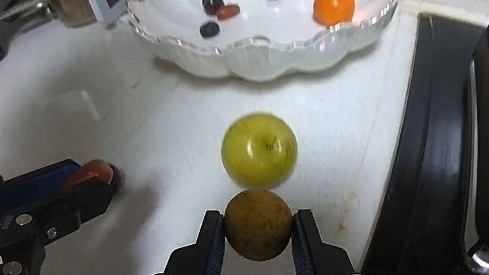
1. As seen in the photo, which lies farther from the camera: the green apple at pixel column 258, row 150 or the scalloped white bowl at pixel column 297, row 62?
The scalloped white bowl is the more distant one.
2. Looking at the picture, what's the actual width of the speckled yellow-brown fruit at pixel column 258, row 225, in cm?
My estimate is 2.5 cm.
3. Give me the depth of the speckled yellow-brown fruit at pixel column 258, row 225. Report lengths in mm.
I'd say 111 mm.
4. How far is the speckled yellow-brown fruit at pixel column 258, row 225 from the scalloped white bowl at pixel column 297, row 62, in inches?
Somewhere around 6.3 in.
